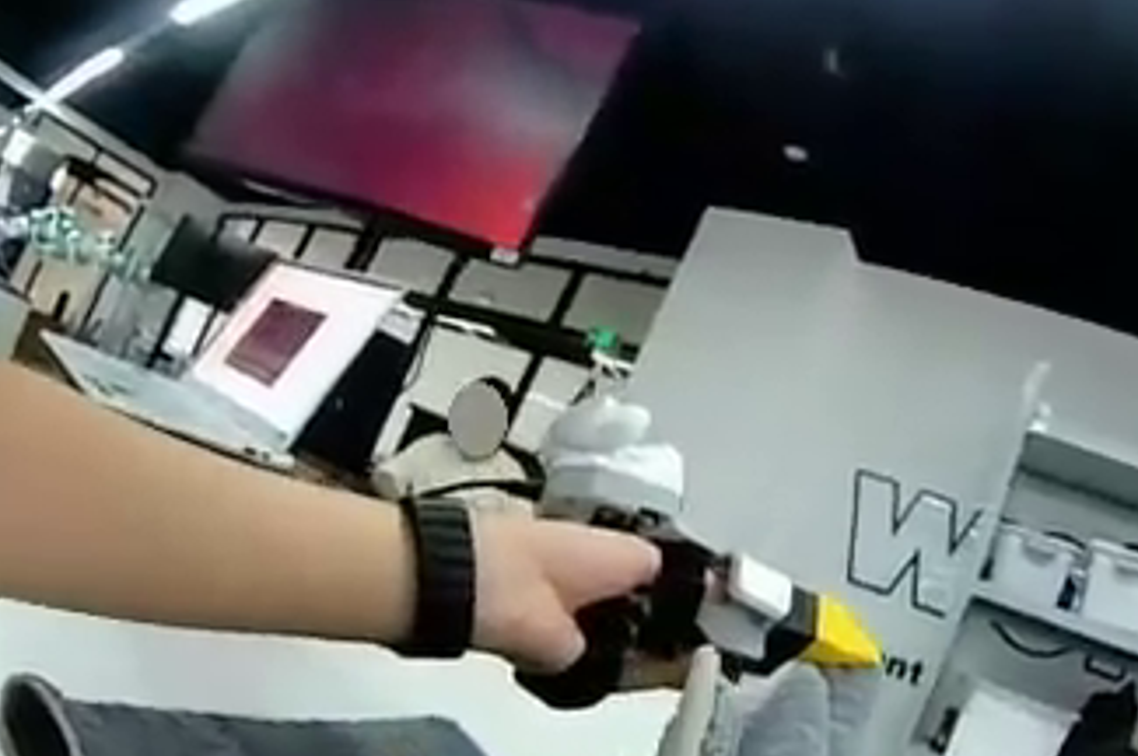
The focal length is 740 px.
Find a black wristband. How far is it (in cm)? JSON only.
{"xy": [442, 537], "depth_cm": 28.3}
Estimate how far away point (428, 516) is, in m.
0.286
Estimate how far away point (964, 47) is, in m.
2.013
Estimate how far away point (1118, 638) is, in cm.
182.6
